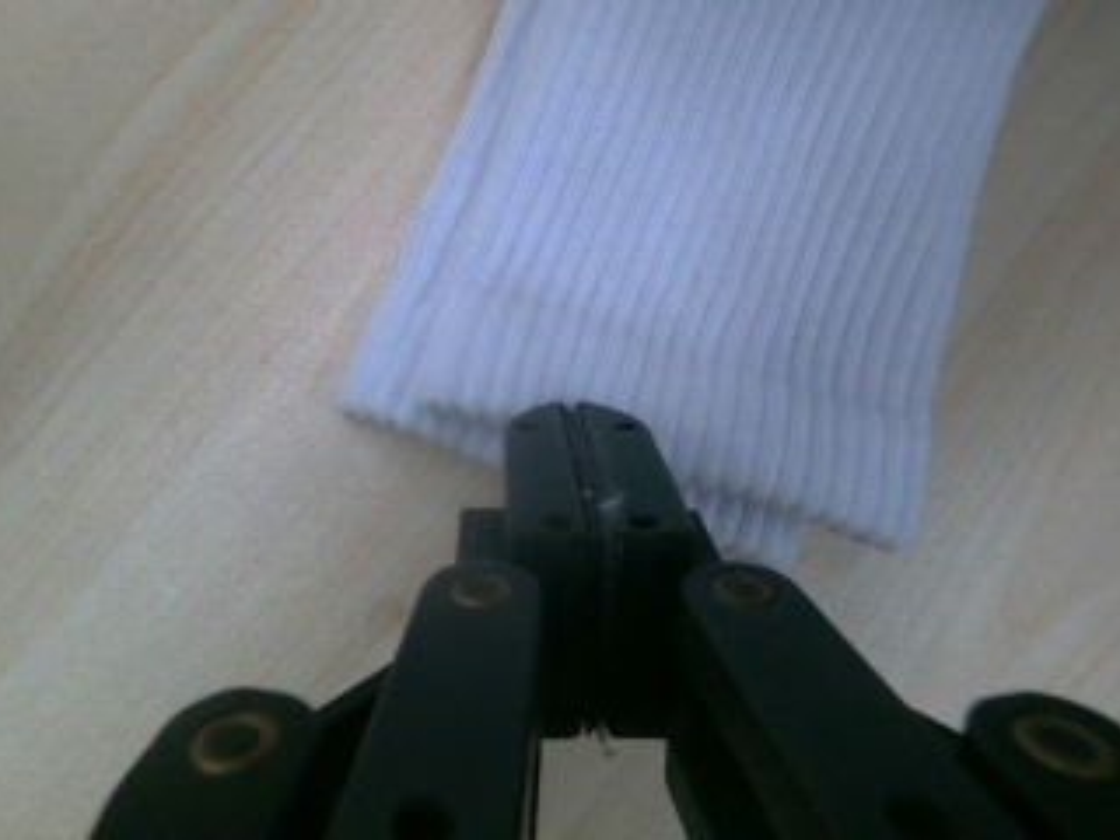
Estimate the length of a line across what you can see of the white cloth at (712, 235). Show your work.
Actual size ≈ 7.9 cm
Edges: (439, 169), (953, 294)
Apparent size = √((953 − 439)² + (294 − 169)²) = 529 px
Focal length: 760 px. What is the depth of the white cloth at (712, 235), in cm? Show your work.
Distance = focal length × actual size / apparent size = 760 × 7.9 / 529 = 11.3 cm
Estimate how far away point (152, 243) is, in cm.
11.7
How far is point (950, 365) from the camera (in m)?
0.125
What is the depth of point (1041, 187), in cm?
12.8
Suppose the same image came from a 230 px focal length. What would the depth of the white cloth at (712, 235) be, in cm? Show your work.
Distance = focal length × actual size / apparent size = 230 × 7.9 / 529 = 3.4 cm
